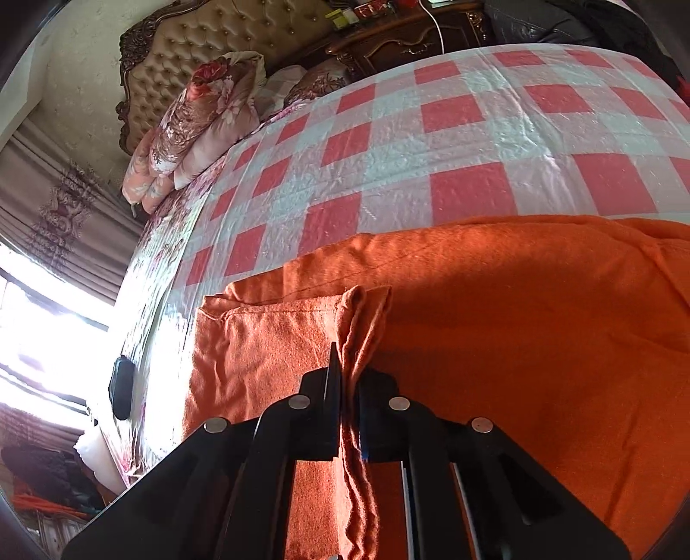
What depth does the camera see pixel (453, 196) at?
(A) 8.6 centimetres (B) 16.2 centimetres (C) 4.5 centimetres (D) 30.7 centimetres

(B) 16.2 centimetres

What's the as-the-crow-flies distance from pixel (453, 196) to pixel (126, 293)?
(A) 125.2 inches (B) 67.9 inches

(B) 67.9 inches

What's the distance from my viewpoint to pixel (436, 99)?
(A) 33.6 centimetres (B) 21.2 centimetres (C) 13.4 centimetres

(B) 21.2 centimetres

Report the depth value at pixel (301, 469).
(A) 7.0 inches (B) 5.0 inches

(B) 5.0 inches

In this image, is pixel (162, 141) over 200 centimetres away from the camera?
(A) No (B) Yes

(A) No

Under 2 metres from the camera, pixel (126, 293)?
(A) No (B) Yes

(B) Yes

